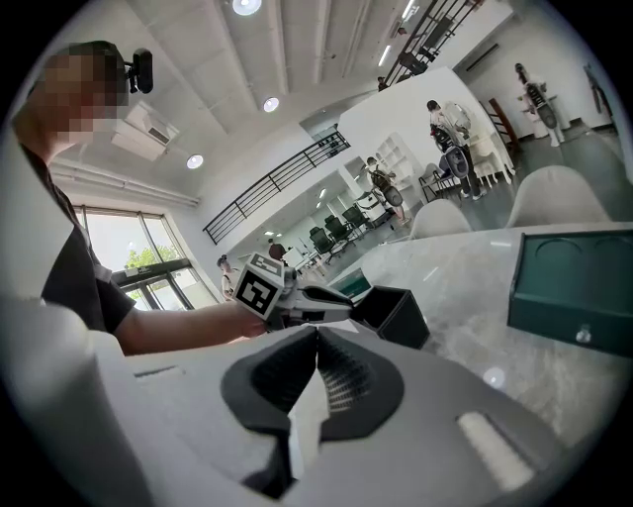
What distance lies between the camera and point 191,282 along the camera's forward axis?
3436 millimetres

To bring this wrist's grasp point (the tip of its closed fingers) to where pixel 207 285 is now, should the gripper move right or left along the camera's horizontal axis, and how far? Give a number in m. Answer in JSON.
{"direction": "left", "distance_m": 3.267}

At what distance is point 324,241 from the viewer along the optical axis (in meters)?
4.564

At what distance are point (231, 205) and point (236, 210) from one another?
0.272 metres

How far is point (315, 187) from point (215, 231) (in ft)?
13.123

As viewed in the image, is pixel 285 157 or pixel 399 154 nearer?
pixel 399 154

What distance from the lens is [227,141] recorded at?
4.402m

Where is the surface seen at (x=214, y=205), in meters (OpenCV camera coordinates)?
(-3.810, -1.730, 4.713)

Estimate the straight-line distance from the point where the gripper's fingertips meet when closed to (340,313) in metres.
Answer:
0.151

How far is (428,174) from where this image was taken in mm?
2877

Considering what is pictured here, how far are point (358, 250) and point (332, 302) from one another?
365.5cm

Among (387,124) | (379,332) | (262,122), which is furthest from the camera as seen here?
(262,122)

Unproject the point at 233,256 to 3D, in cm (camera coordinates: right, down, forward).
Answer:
(-346.1, 18.3, 568.4)

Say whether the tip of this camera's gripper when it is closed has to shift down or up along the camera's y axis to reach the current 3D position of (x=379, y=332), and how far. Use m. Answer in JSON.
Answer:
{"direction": "down", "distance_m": 0.061}

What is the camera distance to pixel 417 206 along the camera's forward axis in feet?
11.144

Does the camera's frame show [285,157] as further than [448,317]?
Yes

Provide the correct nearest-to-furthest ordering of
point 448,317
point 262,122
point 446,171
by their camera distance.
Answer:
point 448,317
point 446,171
point 262,122

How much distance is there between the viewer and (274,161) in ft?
15.542

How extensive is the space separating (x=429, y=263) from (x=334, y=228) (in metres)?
4.313

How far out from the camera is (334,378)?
0.078 meters

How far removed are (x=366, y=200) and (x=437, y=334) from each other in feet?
15.158

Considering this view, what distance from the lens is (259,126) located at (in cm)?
447.1

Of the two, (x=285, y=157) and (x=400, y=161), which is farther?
(x=285, y=157)

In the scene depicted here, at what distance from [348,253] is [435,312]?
382.8cm

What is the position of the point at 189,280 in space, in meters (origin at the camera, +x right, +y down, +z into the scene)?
(-3.626, 0.796, 3.415)

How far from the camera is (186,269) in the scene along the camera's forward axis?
137.58 inches

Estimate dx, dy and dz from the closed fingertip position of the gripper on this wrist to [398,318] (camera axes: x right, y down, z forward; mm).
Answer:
(129, 47, 94)
